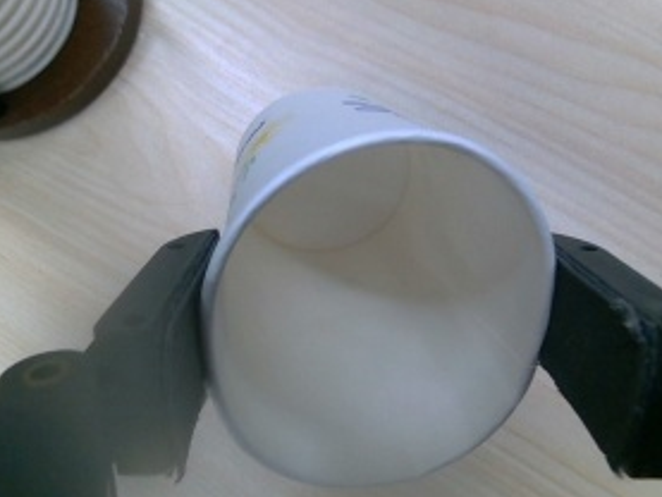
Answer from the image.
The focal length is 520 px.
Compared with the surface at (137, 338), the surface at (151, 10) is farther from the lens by 12.1 cm.
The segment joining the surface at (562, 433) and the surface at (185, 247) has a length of 14.9 cm.
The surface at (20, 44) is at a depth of 16.0 cm.
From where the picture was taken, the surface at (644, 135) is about 18.6 cm away.
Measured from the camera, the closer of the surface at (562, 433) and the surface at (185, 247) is the surface at (185, 247).
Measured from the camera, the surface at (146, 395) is 6.8 cm away.
